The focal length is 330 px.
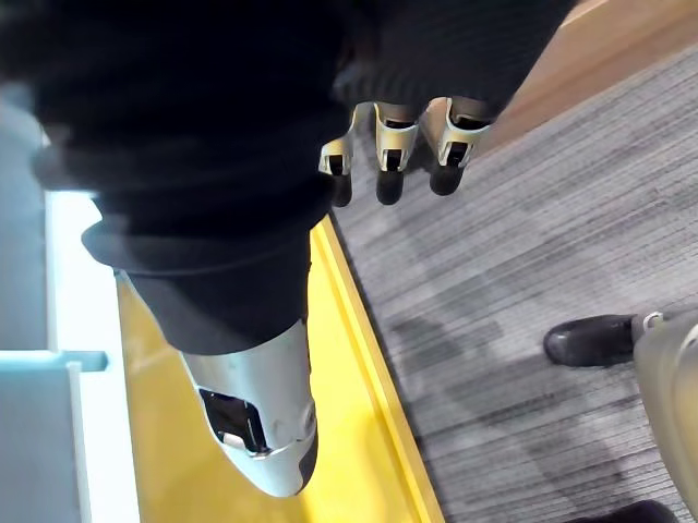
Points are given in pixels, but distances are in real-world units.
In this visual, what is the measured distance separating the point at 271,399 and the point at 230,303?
0.029 m

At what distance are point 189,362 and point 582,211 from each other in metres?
0.637

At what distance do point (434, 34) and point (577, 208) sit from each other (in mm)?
607

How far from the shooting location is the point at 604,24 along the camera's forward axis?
0.432 meters

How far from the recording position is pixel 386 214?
0.689 m

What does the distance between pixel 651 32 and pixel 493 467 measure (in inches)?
27.48

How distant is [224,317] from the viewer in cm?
6.4

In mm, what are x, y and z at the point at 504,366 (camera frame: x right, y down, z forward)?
(270, 153, 546)

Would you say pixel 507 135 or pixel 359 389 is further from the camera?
pixel 507 135

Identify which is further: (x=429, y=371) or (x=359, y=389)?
(x=429, y=371)

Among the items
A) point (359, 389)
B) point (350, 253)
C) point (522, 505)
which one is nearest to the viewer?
point (359, 389)

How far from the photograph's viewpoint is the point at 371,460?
15.42 inches

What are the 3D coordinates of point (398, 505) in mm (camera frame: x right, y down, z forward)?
(66, 260, 373)

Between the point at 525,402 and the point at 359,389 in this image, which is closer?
the point at 359,389

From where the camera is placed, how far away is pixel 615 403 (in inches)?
18.74

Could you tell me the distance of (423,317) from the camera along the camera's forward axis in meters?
0.616

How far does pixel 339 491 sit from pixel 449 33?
453 millimetres

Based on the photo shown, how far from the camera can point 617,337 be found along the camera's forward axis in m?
0.468

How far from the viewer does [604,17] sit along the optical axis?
0.423 metres

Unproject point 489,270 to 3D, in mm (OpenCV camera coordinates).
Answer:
(260, -5, 580)

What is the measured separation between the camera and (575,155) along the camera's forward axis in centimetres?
55.4

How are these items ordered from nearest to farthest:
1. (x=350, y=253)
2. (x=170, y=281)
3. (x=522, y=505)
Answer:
(x=170, y=281), (x=522, y=505), (x=350, y=253)

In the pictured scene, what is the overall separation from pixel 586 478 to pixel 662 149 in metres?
0.507
